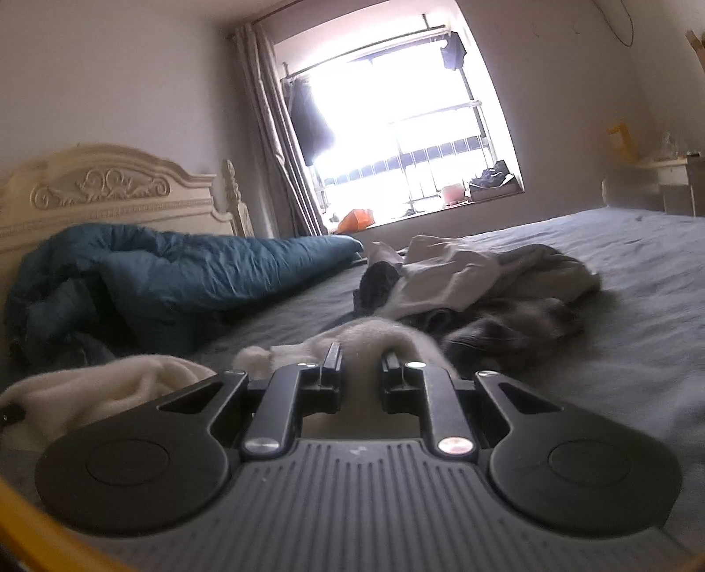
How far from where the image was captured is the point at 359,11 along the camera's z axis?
6.167 feet

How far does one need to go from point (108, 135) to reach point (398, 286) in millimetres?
1506

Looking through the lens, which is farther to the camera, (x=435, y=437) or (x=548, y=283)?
(x=548, y=283)

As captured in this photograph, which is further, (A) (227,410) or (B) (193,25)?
(B) (193,25)

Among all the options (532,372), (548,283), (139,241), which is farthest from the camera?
(139,241)

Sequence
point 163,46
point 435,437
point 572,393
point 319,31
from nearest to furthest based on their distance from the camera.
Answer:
1. point 435,437
2. point 572,393
3. point 163,46
4. point 319,31

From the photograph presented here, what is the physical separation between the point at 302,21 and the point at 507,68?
1.587 m

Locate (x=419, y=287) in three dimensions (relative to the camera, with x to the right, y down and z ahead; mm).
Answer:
(84, 16, 448)

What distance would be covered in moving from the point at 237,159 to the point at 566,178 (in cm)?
216.4

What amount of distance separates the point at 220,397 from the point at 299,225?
2091mm

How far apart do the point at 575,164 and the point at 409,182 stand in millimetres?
1376

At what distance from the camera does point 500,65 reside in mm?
1696

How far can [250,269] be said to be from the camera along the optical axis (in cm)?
98.2

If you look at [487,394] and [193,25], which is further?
[193,25]

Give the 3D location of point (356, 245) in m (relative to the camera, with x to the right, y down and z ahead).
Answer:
(-0.006, -0.142, 1.522)

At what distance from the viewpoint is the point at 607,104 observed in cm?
147.7

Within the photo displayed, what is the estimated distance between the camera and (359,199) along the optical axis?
2.699m

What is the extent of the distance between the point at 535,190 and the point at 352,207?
4.614 ft

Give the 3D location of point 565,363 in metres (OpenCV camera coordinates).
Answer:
(0.234, 0.099, 0.308)

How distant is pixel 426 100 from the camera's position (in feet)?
8.016

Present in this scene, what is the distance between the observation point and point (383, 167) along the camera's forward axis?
8.785 feet

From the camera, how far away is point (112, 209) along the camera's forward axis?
105.7cm

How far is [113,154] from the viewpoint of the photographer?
1.045 meters
